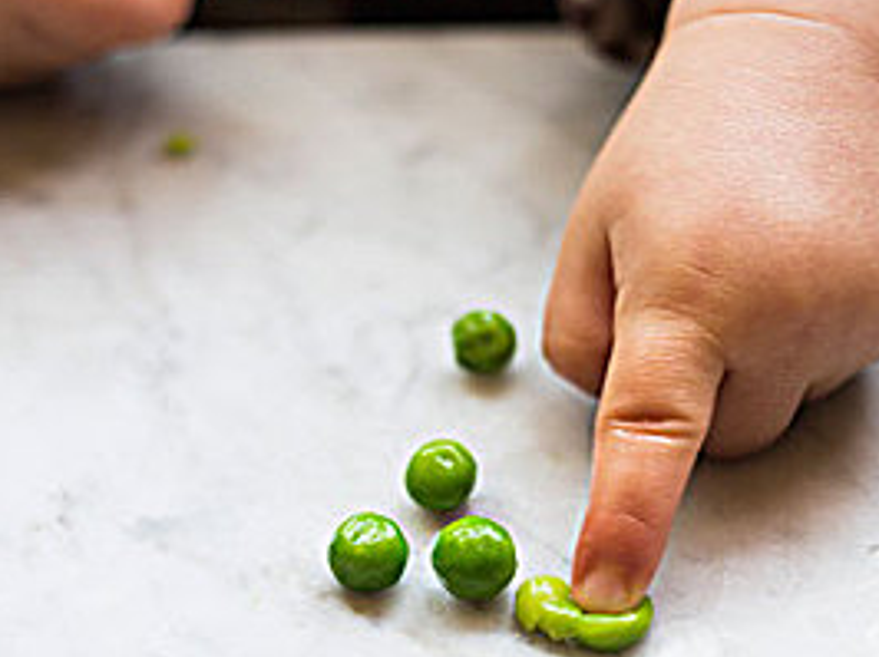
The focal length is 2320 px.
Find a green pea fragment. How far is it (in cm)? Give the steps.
Location: (576, 622)
Opposite edges: (517, 602), (646, 632)
Size in pixels = √((646 - 517)² + (632 - 602)²) = 132 px
Physical size ≈ 1.4 cm
Distance = focal length × physical size / size in pixels = 2320 × 1.4 / 132 = 24.6 cm
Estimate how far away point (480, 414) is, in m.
0.275
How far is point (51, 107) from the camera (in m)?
0.325
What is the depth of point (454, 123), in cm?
31.9
